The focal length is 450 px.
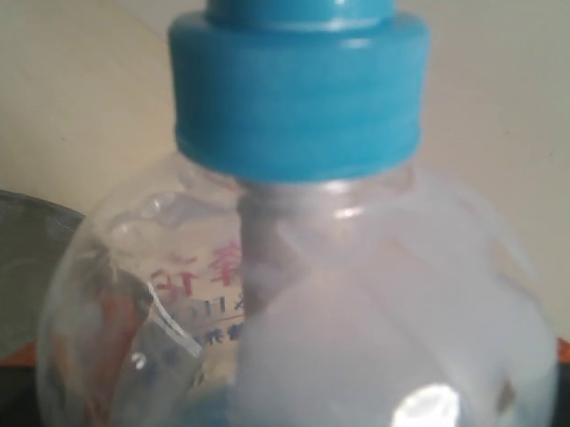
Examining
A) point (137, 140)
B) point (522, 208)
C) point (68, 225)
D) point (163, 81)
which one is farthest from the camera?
point (163, 81)

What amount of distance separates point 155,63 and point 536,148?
437mm

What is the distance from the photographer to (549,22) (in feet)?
0.999

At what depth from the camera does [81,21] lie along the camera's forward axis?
581 mm

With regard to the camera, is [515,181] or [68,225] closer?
[68,225]

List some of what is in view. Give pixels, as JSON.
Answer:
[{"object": "clear bottle", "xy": [341, 296]}]

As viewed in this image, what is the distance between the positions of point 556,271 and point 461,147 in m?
0.121

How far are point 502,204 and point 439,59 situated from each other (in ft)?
0.423

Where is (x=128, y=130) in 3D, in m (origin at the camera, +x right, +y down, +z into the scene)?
(-0.150, -0.080, 0.428)

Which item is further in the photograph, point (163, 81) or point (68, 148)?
point (163, 81)

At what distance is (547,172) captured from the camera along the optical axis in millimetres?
336

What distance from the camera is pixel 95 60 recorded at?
51.3cm

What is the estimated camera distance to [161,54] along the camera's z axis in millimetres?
583

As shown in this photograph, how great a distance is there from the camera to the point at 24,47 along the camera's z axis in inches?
18.94

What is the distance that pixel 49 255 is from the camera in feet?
0.908

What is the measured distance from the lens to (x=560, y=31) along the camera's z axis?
302mm

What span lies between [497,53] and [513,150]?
7.4cm

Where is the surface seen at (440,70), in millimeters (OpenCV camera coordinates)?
(127, -118, 365)
